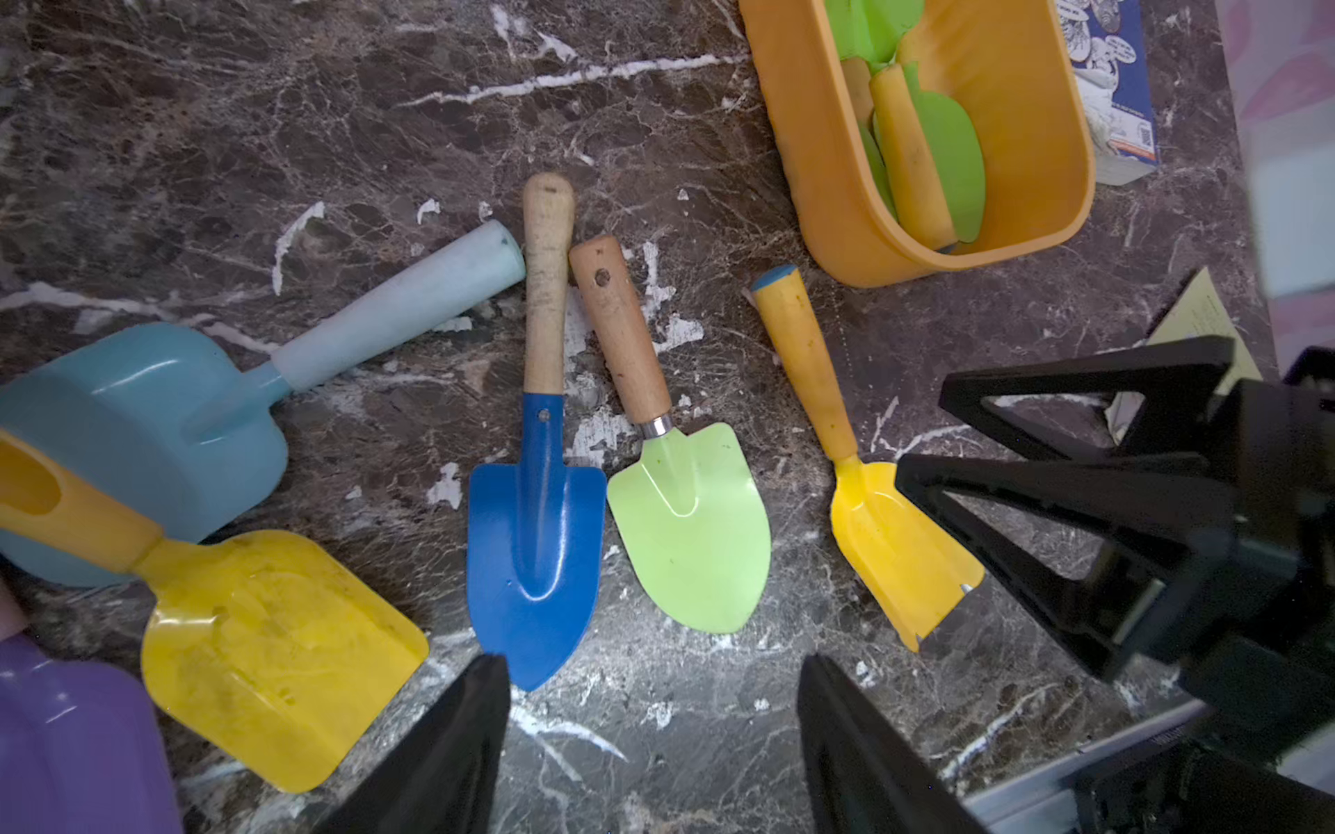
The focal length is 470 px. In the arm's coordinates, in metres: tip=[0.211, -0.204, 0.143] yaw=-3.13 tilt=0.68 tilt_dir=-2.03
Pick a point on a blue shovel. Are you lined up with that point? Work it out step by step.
Blue shovel: at (535, 505)
Where the gripper would land, going straight down: (557, 568)
Error right in the image ≈ -0.011 m
Error up in the image ≈ 0.027 m
Image right, in the arm's axes = (cos(yaw), sin(yaw)) = (cos(-3.13), sin(-3.13)) = (-1.000, -0.012)
Image up, in the arm's axes = (-sin(yaw), cos(yaw)) = (0.012, -1.000)
Move = error right × image right + error up × image up = -0.011 × (-1.000, -0.012) + 0.027 × (0.012, -1.000) = (0.011, -0.027) m
Goal = tip + move = (0.211, -0.204) + (0.011, -0.027) = (0.222, -0.231) m
Length of the move = √(0.011² + (-0.027)²) = 0.029 m
Lined up (within 0.02 m)? 0.029 ≥ 0.02, so no
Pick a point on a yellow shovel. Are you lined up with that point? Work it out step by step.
Yellow shovel: at (915, 568)
Where the gripper would land, going straight down: (557, 568)
Error right in the image ≈ 0.196 m
Error up in the image ≈ -0.009 m
Image right, in the arm's axes = (cos(yaw), sin(yaw)) = (cos(-3.13), sin(-3.13)) = (-1.000, -0.012)
Image up, in the arm's axes = (-sin(yaw), cos(yaw)) = (0.012, -1.000)
Move = error right × image right + error up × image up = 0.196 × (-1.000, -0.012) + (-0.009) × (0.012, -1.000) = (-0.196, 0.007) m
Goal = tip + move = (0.211, -0.204) + (-0.196, 0.007) = (0.015, -0.197) m
Length of the move = √((-0.196)² + 0.007²) = 0.196 m
Lined up (within 0.02 m)? 0.196 ≥ 0.02, so no
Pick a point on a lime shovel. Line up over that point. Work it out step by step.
Lime shovel: at (688, 511)
Where the gripper would land, going straight down: (557, 568)
Error right in the image ≈ 0.065 m
Error up in the image ≈ 0.022 m
Image right, in the arm's axes = (cos(yaw), sin(yaw)) = (cos(-3.13), sin(-3.13)) = (-1.000, -0.012)
Image up, in the arm's axes = (-sin(yaw), cos(yaw)) = (0.012, -1.000)
Move = error right × image right + error up × image up = 0.065 × (-1.000, -0.012) + 0.022 × (0.012, -1.000) = (-0.065, -0.023) m
Goal = tip + move = (0.211, -0.204) + (-0.065, -0.023) = (0.146, -0.227) m
Length of the move = √((-0.065)² + (-0.023)²) = 0.069 m
Lined up before the move (within 0.02 m)? 0.069 ≥ 0.02, so no
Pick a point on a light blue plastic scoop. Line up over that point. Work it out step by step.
Light blue plastic scoop: at (146, 412)
Where the gripper would land, going straight down: (557, 568)
Error right in the image ≈ -0.151 m
Error up in the image ≈ 0.061 m
Image right, in the arm's axes = (cos(yaw), sin(yaw)) = (cos(-3.13), sin(-3.13)) = (-1.000, -0.012)
Image up, in the arm's axes = (-sin(yaw), cos(yaw)) = (0.012, -1.000)
Move = error right × image right + error up × image up = -0.151 × (-1.000, -0.012) + 0.061 × (0.012, -1.000) = (0.152, -0.059) m
Goal = tip + move = (0.211, -0.204) + (0.152, -0.059) = (0.363, -0.263) m
Length of the move = √(0.152² + (-0.059)²) = 0.163 m
Lined up before the move (within 0.02 m)? 0.163 ≥ 0.02, so no
